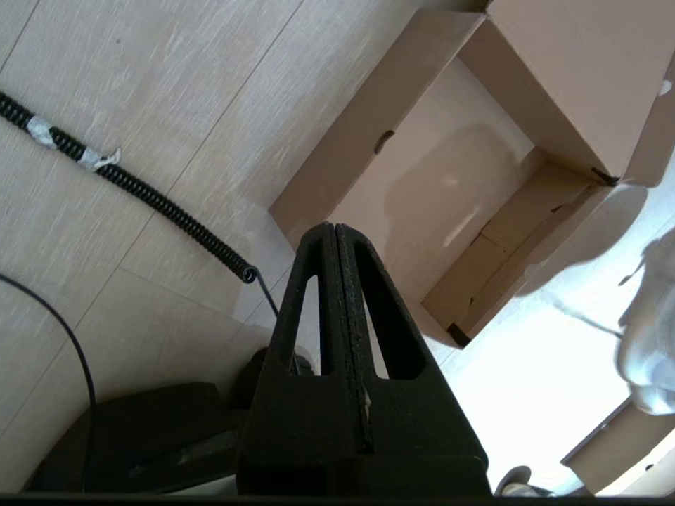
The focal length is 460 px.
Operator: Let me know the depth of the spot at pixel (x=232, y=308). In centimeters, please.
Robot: The spot at pixel (x=232, y=308) sits about 66 centimeters away.
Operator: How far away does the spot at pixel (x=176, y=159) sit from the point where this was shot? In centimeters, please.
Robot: Somewhere near 53 centimeters.
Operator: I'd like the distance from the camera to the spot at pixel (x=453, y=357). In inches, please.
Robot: I'd estimate 36 inches.
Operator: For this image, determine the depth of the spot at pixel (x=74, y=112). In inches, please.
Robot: 18 inches from the camera.
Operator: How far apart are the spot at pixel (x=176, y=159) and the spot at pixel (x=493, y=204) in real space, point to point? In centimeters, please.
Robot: About 48 centimeters apart.
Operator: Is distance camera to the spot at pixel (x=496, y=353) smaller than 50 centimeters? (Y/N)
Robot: N.
